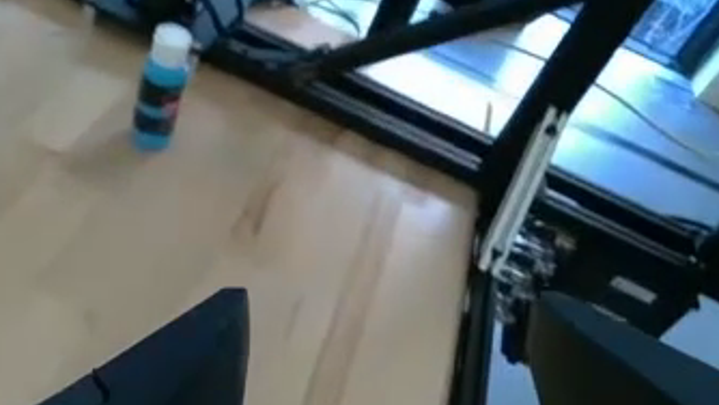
Query: depth from camera for the spot at (552, 76)
Tell me briefly.
Result: Roughly 0.61 metres from the viewpoint.
Query: In terms of depth, which comes first from the camera: the spot at (554, 276) or the spot at (687, 93)? Tell me briefly.
Result: The spot at (554, 276) is in front.
Query: Pick the farther one: the spot at (672, 132) or the spot at (171, 186). Tell me briefly.
Result: The spot at (672, 132) is the farther one.
Query: What's the range from the camera to the spot at (625, 136)? Tell me briefly.
Result: Maybe 2.85 metres.
Query: The spot at (610, 93) is how far from the camera? Tell me briefly.
Result: It's about 3.07 metres away.
Query: Checking: how far is the spot at (554, 276) from the spot at (171, 186)? Tell me briefly.
Result: 0.40 metres
Query: What's the length of the vector from the spot at (610, 93) to the spot at (625, 136)? Tell me briefly.
Result: 0.31 metres
